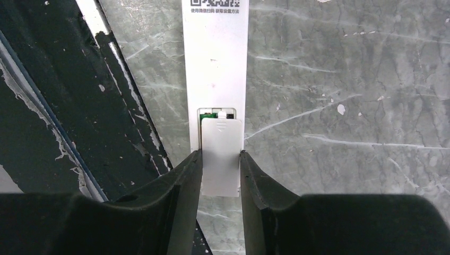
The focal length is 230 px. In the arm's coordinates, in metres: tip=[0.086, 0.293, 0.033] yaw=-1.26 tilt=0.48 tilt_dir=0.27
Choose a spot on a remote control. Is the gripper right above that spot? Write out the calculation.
Remote control: at (215, 64)
Where the gripper would land: (220, 153)
Offset right in the picture: about -0.002 m
Offset up in the picture: about 0.057 m
Picture right, in the arm's axes = (cos(yaw), sin(yaw)) = (cos(-1.26), sin(-1.26)) = (0.306, -0.952)
Picture up, in the arm's axes = (-sin(yaw), cos(yaw)) = (0.952, 0.306)
Move = offset right * picture right + offset up * picture up = -0.002 * (0.306, -0.952) + 0.057 * (0.952, 0.306) = (0.054, 0.019) m
Goal = tip + move = (0.086, 0.293) + (0.054, 0.019) = (0.140, 0.312) m
Distance to move = sqrt(0.054^2 + 0.019^2) = 0.057 m
Lined up (within 0.02 m)? 0.057 >= 0.02, so no
